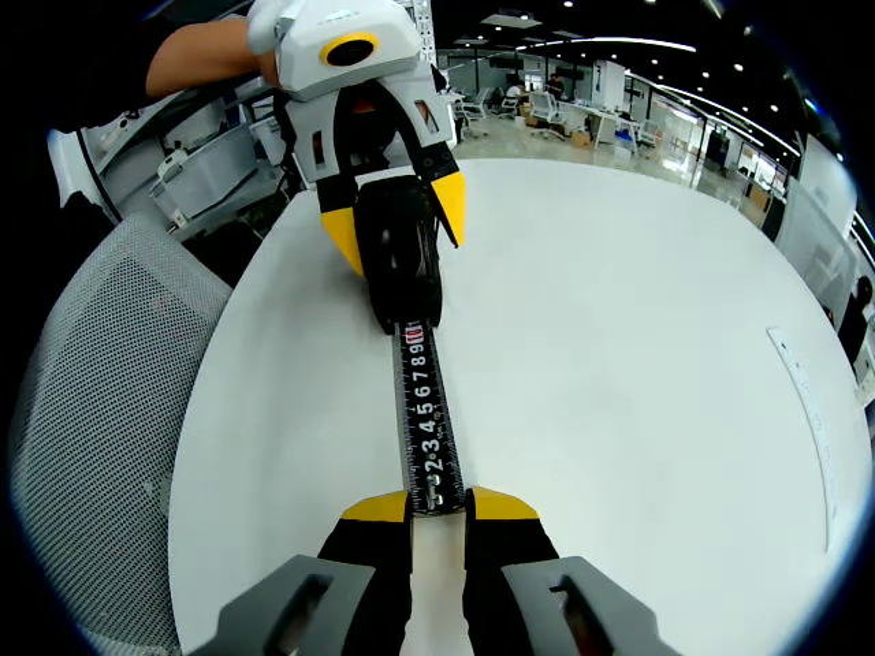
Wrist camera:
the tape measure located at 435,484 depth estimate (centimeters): 11.6
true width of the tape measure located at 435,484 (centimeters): 2.3
